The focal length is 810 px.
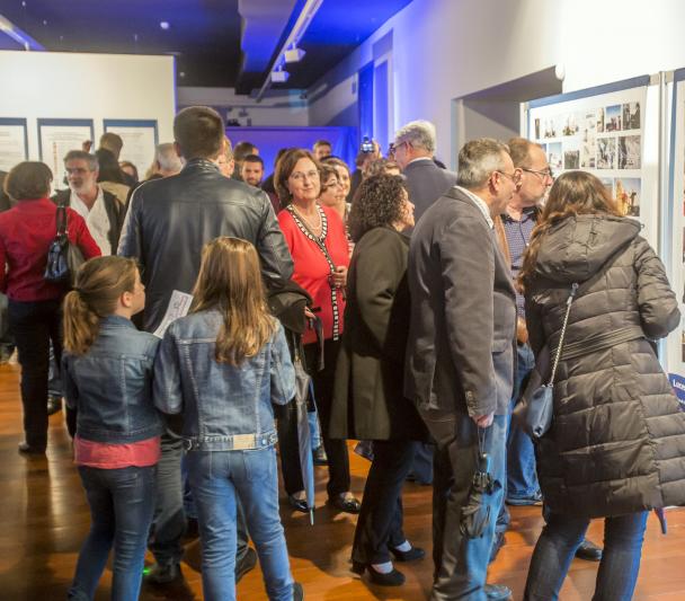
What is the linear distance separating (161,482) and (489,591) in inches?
46.1

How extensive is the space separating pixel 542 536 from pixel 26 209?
3.05 metres

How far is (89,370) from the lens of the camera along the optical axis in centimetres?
234

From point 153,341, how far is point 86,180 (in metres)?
2.73

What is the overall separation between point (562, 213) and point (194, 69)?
46.7ft

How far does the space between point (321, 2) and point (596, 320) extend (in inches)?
275

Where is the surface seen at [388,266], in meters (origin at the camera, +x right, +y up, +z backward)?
(0.15, 0.11, -2.75)

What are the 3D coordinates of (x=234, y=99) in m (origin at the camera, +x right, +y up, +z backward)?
(-2.42, 4.52, -18.36)

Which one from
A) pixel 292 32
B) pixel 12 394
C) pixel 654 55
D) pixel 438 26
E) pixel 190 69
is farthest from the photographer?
pixel 190 69

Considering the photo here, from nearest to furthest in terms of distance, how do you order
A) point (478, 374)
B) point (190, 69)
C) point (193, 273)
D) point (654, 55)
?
point (478, 374), point (193, 273), point (654, 55), point (190, 69)

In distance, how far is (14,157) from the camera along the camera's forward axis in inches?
321

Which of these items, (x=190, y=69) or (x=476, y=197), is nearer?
(x=476, y=197)

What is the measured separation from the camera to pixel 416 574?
2980 mm

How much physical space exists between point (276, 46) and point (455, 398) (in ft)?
31.7

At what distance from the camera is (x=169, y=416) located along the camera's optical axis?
2.43 m

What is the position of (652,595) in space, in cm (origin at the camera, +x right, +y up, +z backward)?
(107, -102, -281)

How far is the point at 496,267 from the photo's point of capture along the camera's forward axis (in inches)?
94.8

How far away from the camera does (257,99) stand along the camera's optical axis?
17781 millimetres

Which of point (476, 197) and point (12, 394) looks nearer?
point (476, 197)

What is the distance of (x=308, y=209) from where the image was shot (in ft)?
11.8

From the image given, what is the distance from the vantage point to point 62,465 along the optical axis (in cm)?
434

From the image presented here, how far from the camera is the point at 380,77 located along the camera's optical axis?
394 inches

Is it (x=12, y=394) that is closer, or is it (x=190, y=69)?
(x=12, y=394)
